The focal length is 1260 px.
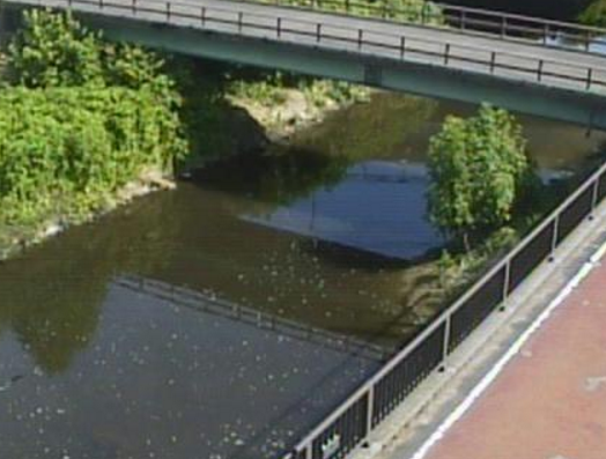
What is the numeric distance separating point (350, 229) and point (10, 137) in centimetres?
753

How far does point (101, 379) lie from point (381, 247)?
785 cm

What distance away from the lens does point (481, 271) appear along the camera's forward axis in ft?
75.2

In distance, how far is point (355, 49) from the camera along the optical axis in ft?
90.7

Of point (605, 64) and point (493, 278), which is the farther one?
point (605, 64)

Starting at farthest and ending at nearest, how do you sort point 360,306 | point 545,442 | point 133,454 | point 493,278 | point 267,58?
point 267,58 → point 360,306 → point 133,454 → point 493,278 → point 545,442

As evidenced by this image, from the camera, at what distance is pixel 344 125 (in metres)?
34.5

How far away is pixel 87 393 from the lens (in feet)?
65.3

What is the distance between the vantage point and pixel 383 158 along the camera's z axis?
32.1 metres

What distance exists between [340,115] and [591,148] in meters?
7.07

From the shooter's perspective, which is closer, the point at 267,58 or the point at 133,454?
the point at 133,454

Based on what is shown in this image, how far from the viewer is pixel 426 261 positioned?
25.1 m

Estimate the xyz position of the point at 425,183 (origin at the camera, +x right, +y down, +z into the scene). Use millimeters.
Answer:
(2897, -1099, 30032)

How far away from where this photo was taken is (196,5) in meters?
31.8

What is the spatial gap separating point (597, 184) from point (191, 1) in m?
16.1

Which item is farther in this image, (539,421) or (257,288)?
(257,288)

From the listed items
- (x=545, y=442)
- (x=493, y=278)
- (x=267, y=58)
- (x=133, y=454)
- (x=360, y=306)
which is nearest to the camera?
(x=545, y=442)

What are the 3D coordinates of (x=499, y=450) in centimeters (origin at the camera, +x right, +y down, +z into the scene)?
(196, 221, 1264)

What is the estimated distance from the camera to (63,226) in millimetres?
26248

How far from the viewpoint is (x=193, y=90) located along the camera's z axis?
3066 centimetres

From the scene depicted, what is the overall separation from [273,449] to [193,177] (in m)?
12.6

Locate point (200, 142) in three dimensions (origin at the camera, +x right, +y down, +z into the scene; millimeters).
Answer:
(-2482, -2104, 30440)

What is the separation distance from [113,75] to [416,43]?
732 cm
